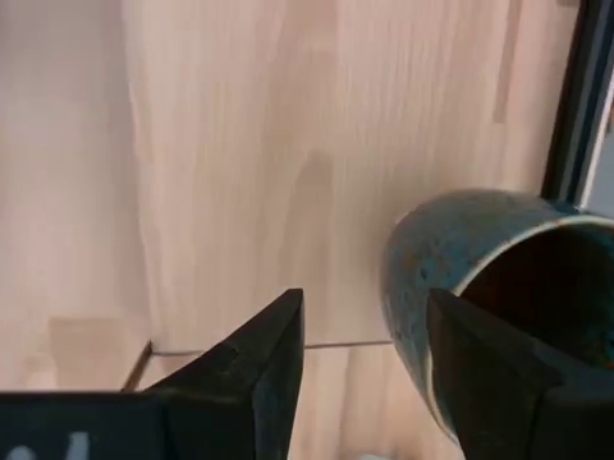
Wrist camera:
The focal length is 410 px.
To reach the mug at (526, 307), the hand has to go right.
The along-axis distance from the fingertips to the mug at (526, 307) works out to 8.2 cm.
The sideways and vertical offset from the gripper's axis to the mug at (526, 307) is 8.6 cm to the right and 5.1 cm down.
